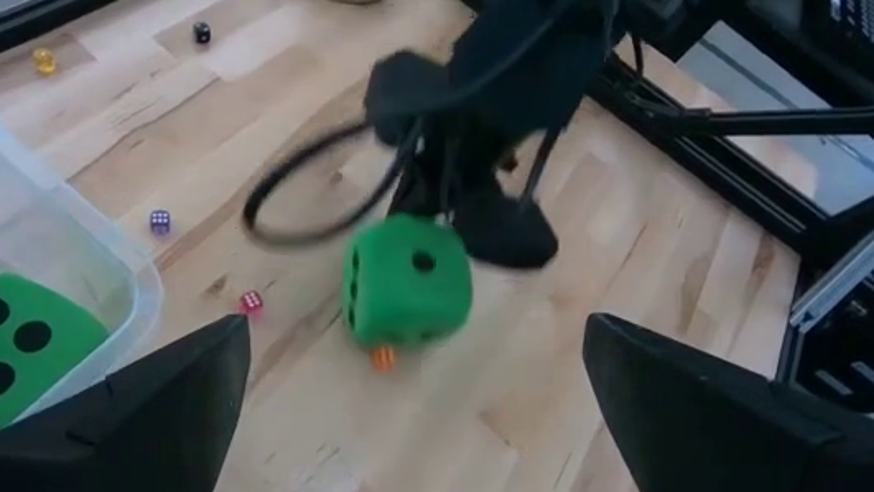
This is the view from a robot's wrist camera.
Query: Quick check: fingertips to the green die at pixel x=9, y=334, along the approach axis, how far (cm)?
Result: about 14.0 centimetres
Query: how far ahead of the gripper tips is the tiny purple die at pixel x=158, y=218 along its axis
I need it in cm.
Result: about 28.6 centimetres
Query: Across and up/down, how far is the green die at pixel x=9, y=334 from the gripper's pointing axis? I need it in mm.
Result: 197 millimetres to the left, 82 millimetres down
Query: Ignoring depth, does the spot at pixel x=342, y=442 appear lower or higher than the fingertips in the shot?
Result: lower
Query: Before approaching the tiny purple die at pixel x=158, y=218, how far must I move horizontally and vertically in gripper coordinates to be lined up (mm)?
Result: 173 millimetres to the left, 66 millimetres down
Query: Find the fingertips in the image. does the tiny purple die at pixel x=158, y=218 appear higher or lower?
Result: higher
